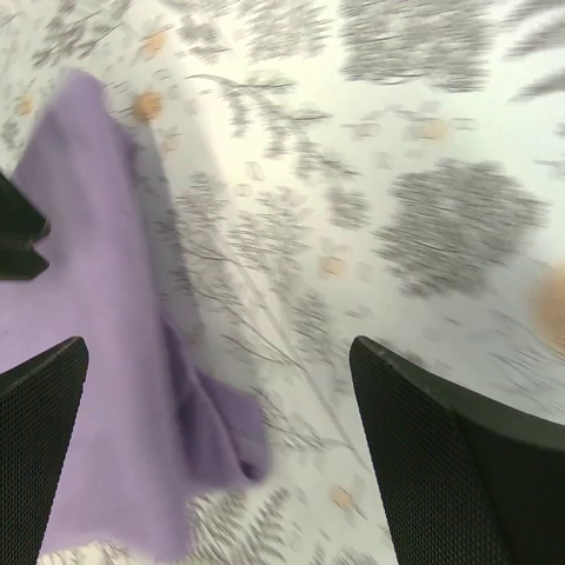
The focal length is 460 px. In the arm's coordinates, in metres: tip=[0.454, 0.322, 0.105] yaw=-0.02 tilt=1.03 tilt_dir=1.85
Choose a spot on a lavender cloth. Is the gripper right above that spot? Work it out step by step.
Lavender cloth: at (165, 434)
Going straight down, the gripper lands at: (294, 340)
Error right in the picture: about -0.058 m
Error up in the picture: about -0.046 m
Picture right, in the arm's axes = (cos(yaw), sin(yaw)) = (cos(-0.02), sin(-0.02)) = (1.000, -0.020)
Picture up, in the arm's axes = (-sin(yaw), cos(yaw)) = (0.020, 1.000)
Move = error right * picture right + error up * picture up = -0.058 * (1.000, -0.020) + (-0.046) * (0.020, 1.000) = (-0.059, -0.045) m
Goal = tip + move = (0.454, 0.322) + (-0.059, -0.045) = (0.395, 0.277) m
Distance to move = sqrt((-0.059)^2 + (-0.045)^2) = 0.074 m
Lined up (within 0.02 m)? 0.074 >= 0.02, so no
